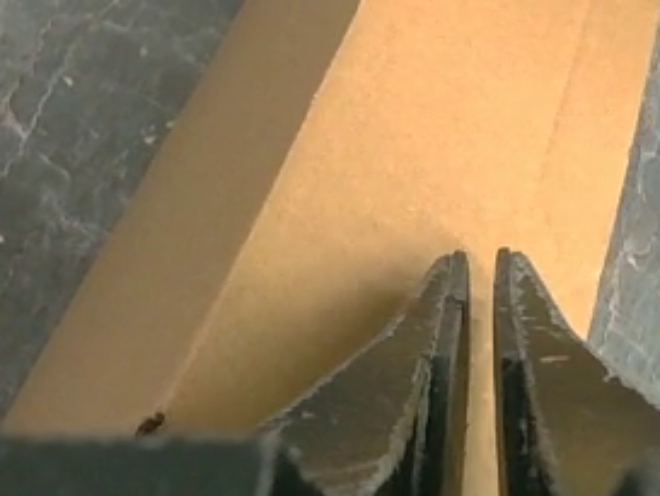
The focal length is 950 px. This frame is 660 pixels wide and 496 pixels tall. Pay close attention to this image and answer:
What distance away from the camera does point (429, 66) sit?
0.559 feet

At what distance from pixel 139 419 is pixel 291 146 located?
47 mm

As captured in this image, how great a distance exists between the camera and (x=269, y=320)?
0.143 metres

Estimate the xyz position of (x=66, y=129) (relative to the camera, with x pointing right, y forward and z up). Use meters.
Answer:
(-0.087, 0.333, 0.040)

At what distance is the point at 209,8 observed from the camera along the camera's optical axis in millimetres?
373

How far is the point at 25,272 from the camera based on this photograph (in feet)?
1.032

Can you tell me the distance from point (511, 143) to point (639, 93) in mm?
36

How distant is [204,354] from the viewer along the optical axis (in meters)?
0.139

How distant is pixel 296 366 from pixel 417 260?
27 millimetres

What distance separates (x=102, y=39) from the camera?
0.349m

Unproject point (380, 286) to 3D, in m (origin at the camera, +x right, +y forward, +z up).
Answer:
(0.008, 0.151, -0.006)

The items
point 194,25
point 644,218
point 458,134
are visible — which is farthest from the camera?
point 644,218

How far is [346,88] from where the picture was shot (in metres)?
0.163

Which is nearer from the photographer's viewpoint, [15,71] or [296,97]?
[296,97]

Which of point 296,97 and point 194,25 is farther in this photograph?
point 194,25

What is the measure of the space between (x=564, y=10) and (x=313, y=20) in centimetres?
5.3

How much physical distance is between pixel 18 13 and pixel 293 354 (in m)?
0.239

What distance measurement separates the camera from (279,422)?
90mm

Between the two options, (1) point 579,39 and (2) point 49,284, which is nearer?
(1) point 579,39

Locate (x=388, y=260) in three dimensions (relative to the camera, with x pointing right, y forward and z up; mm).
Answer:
(9, 153, -2)

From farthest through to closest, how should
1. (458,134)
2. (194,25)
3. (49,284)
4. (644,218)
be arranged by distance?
(644,218)
(194,25)
(49,284)
(458,134)

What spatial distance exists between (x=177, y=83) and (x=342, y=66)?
204 mm

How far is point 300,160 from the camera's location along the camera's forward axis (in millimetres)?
155
